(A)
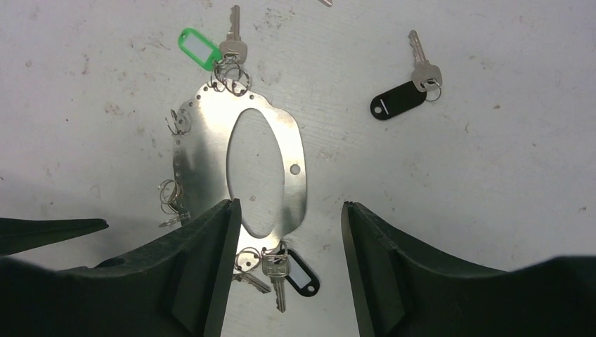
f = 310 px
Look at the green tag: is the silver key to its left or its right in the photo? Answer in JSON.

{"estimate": "right"}

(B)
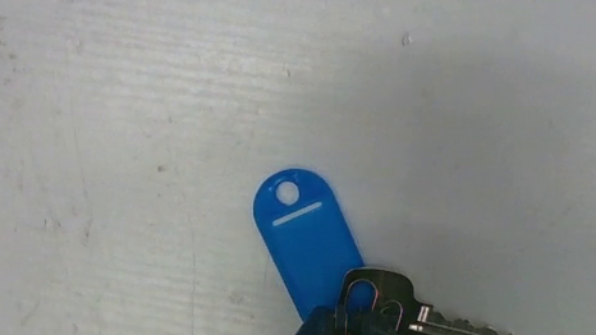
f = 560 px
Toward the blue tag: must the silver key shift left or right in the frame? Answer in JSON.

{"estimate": "left"}

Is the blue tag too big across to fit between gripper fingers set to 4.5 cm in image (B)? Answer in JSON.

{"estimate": false}

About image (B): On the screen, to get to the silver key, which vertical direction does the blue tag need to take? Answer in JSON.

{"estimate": "down"}

